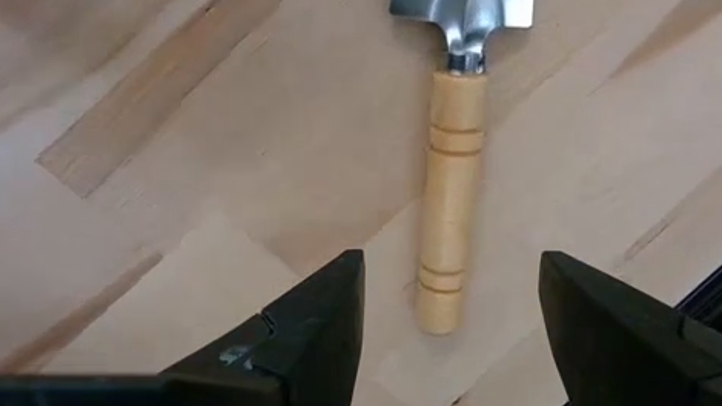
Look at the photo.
Of the two, the point at (x=443, y=69) and the point at (x=490, y=246), which one is farther back?
A. the point at (x=490, y=246)
B. the point at (x=443, y=69)
A

Of the two, the wooden handle located at (x=452, y=171) and the point at (x=515, y=339), which one is farther back?
A. the point at (x=515, y=339)
B. the wooden handle located at (x=452, y=171)
A

What's the range from the camera to the point at (x=395, y=259)?
A. 376 mm
B. 182 mm
C. 1611 mm
D. 779 mm
B

depth of the point at (x=613, y=88)
A. 86 mm
B. 178 mm
B

What's the as-the-crow-flies distance from the wooden handle located at (x=452, y=171) to the point at (x=395, y=259)?
A. 120 mm
B. 71 mm
C. 41 mm
C

Find the depth of the point at (x=228, y=325).
A. 31 mm
B. 55 mm
C. 98 mm
D. 175 mm
D

Give me the depth of the point at (x=645, y=2).
A. 428 mm
B. 268 mm
C. 167 mm
D. 684 mm
C

